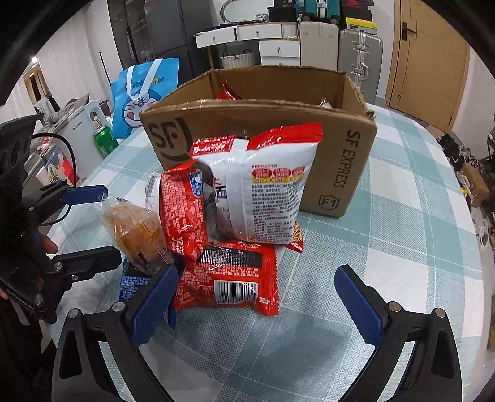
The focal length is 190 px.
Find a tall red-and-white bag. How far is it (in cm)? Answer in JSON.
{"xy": [263, 192], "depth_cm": 13.1}
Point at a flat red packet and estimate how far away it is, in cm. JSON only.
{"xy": [229, 284], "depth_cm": 13.7}
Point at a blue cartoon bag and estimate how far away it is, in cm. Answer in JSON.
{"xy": [139, 96], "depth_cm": 48.5}
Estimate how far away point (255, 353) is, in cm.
13.0
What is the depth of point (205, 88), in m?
0.26
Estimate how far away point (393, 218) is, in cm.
19.5
